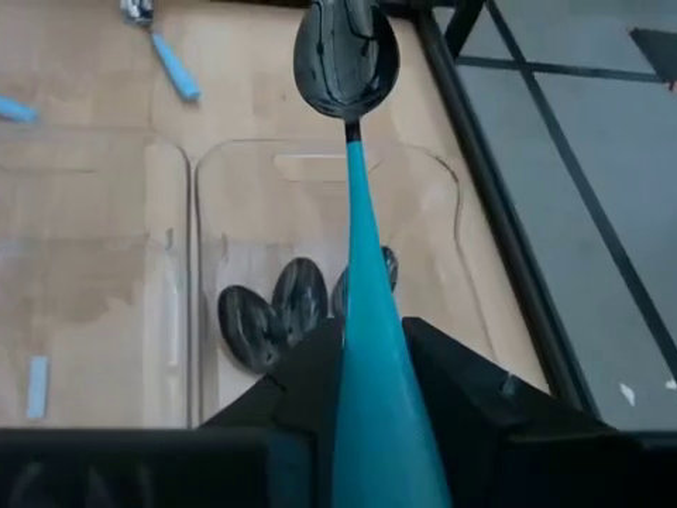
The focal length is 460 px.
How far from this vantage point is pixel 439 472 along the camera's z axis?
0.231 feet

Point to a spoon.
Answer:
[351, 170]

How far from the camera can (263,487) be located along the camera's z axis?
0.035 metres

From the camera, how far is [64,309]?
0.298 m

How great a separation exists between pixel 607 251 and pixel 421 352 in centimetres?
187.5

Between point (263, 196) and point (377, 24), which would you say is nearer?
point (377, 24)

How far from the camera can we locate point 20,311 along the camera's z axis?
29.2cm

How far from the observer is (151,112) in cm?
39.6

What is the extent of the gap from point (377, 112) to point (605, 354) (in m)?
1.377

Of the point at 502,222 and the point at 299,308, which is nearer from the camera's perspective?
the point at 299,308

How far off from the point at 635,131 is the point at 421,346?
8.093 ft

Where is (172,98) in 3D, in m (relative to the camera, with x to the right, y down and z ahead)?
(-0.151, -0.141, 0.409)

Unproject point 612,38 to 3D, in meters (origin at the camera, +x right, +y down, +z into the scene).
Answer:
(1.457, -1.143, 2.442)

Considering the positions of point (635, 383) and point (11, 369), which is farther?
point (635, 383)

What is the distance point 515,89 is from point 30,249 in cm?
212.9

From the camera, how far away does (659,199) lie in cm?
190.1

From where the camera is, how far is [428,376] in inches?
3.30

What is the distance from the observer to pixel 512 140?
187.3 centimetres
